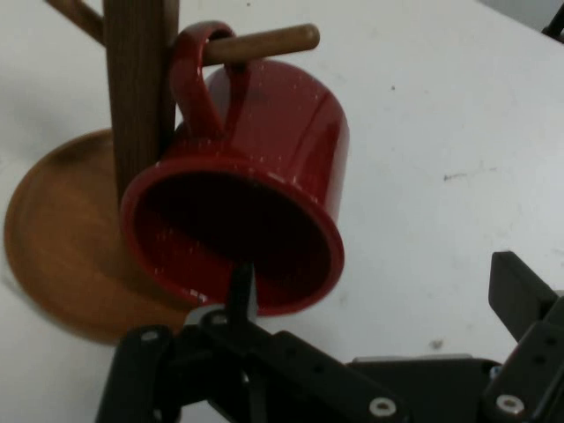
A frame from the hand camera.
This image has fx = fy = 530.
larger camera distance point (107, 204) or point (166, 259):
point (107, 204)
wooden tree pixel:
(137, 87)
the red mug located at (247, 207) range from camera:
28.8 cm
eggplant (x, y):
not visible
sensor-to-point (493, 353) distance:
32.7 cm
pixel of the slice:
no slice in view
